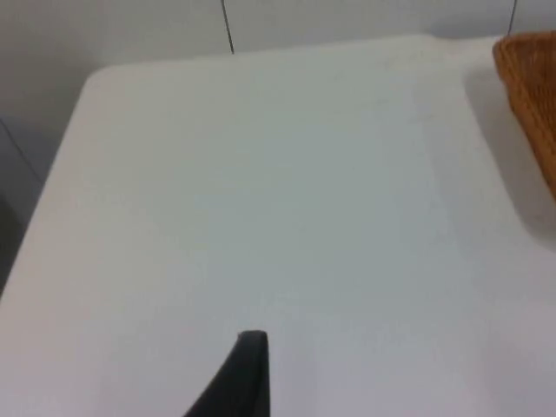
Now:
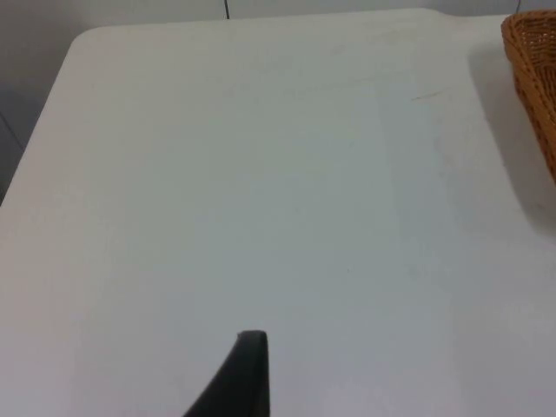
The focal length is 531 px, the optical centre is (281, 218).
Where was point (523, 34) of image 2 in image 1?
[514, 55]
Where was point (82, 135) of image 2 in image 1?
[98, 168]
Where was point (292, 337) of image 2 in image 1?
[305, 352]
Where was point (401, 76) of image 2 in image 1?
[400, 100]
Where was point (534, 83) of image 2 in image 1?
[527, 102]
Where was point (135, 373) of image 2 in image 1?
[158, 392]
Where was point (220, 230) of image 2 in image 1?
[233, 253]
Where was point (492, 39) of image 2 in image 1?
[484, 62]
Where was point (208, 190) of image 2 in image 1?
[220, 216]
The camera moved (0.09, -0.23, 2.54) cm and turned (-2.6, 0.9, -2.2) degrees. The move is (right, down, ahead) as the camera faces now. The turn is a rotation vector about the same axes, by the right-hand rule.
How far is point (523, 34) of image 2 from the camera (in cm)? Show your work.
In image 1: (514, 55)
Lens distortion: small
Without the rotation = (514, 55) rotated by (2.6, -0.9, 2.2) degrees = (514, 39)
Parallax in x = 514 - 523 = -9 px, too small to triangulate
Depth ≈ 61.2 cm
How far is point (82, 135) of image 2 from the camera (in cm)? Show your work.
In image 1: (98, 168)
Lens distortion: small
Without the rotation = (98, 168) rotated by (2.6, -0.9, 2.2) degrees = (90, 136)
Parallax in x = 90 - 82 = 8 px, too small to triangulate
Depth ≈ 61.0 cm
